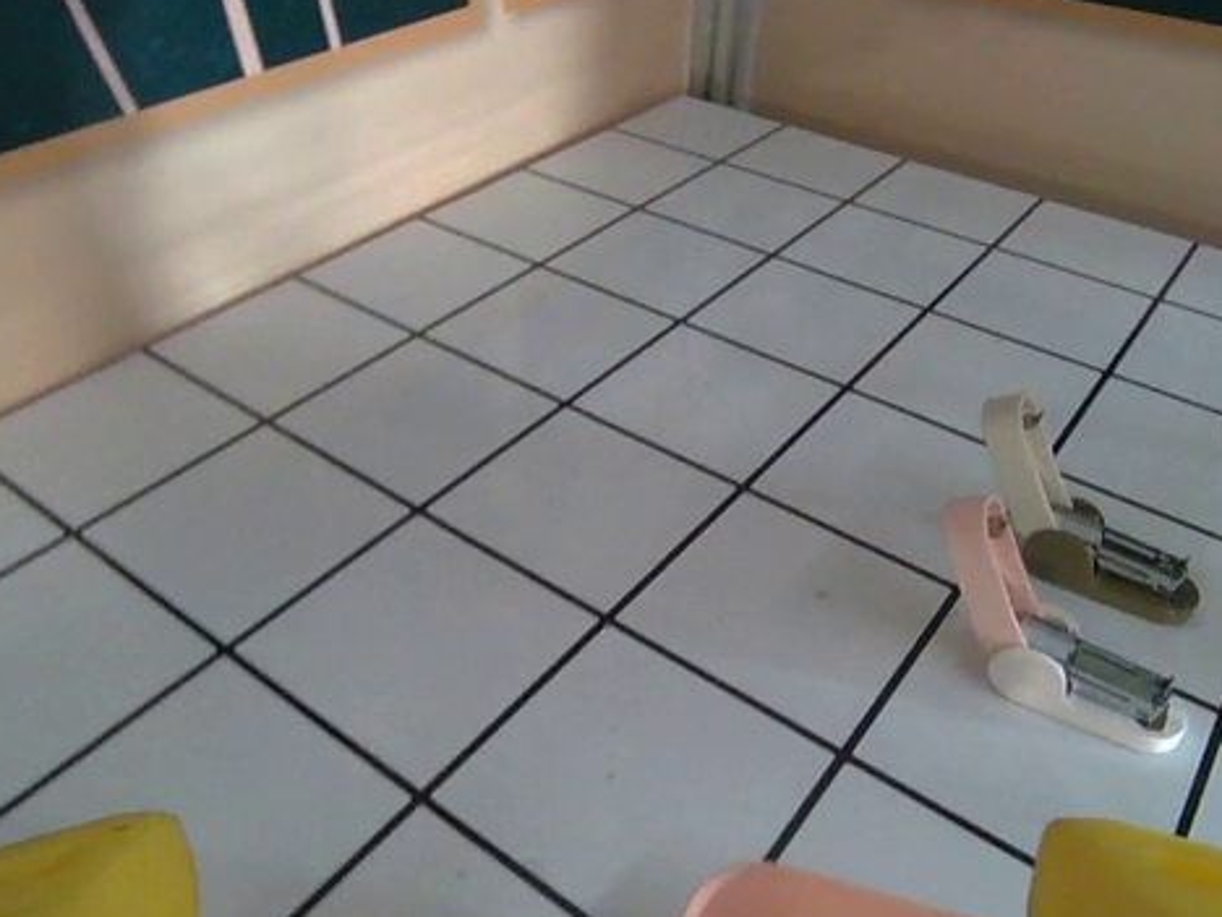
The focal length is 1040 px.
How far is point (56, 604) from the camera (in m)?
0.393
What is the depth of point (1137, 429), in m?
0.497
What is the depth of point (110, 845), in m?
0.083
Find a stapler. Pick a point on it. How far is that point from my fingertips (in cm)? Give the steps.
Where the fingertips would meet: at (613, 868), depth ≈ 9.4 cm
Stapler: at (1069, 549), depth ≈ 40.3 cm
Ahead = object depth - fingertip depth = 40.3 - 9.4 = 30.9 cm
Right of the fingertips ≈ 18.3 cm
Down from the fingertips ≈ -1.1 cm
Total distance = √(ahead² + right² + down²) = √(30.9² + 18.3² + (-1.1)²) = 35.9 cm
